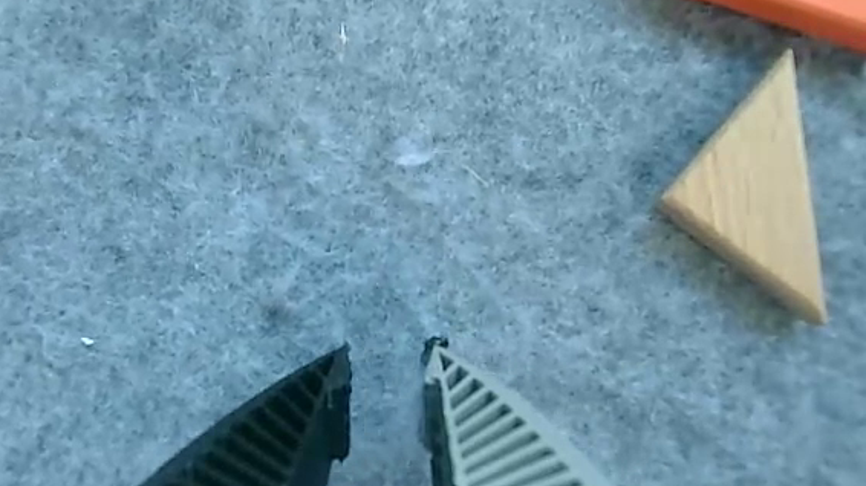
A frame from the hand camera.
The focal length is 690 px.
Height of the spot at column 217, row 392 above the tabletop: 0.000 m
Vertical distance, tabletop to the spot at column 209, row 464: 0.043 m
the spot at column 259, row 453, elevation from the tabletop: 0.038 m
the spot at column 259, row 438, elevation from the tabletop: 0.036 m
